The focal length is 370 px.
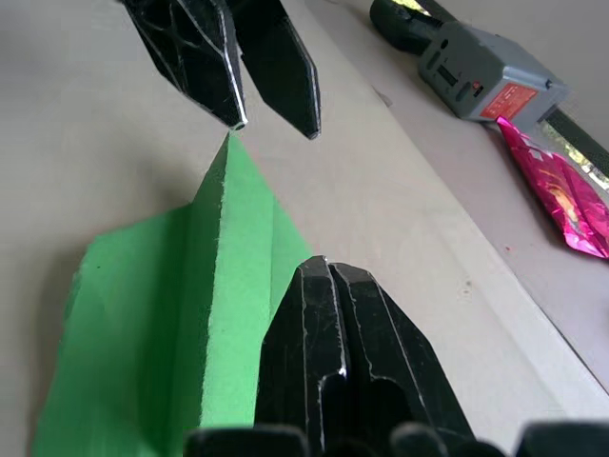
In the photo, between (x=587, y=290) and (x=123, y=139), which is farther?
(x=587, y=290)

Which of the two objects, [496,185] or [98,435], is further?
[496,185]

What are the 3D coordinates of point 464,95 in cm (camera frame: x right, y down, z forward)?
(18.1, -14.8, 42.0)

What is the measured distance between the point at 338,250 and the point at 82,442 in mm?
139

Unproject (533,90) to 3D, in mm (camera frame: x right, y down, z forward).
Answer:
(262, -155, 423)

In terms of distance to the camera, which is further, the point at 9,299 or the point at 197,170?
the point at 197,170

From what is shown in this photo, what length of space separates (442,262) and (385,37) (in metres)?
0.38

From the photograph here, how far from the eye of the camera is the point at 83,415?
0.12 metres

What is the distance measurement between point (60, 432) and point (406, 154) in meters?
0.29

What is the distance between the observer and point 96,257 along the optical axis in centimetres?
14.9

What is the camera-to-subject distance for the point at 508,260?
0.29 meters

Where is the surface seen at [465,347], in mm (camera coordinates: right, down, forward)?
(90, 68, 208)

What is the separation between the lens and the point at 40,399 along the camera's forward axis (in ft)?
0.38

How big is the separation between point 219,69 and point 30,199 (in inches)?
4.00

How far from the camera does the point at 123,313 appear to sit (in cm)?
14.2

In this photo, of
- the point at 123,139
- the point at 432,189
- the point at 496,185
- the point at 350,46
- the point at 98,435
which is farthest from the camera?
the point at 350,46

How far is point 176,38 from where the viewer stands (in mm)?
124

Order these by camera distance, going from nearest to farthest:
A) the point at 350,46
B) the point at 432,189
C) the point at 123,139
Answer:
the point at 123,139
the point at 432,189
the point at 350,46

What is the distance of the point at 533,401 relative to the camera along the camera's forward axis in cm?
20.6

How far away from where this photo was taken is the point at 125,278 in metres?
0.15

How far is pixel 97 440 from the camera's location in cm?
11.6

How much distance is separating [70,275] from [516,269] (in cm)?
29.1

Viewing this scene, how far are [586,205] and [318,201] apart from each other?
0.33 metres
